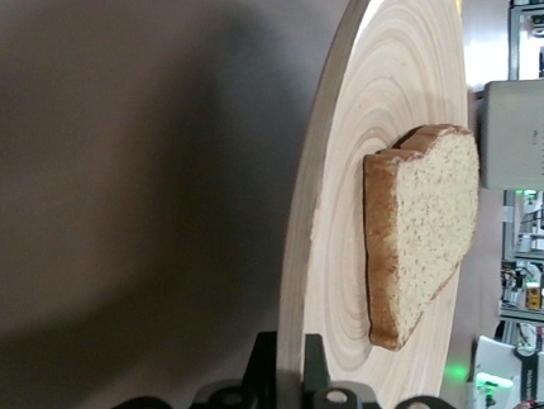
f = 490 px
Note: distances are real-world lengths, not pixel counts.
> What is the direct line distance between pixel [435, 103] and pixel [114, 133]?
8 inches
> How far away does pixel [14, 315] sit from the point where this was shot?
7 inches
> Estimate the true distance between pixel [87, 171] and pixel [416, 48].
7 inches
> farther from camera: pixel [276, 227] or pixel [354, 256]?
pixel [276, 227]
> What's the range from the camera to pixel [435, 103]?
12 inches
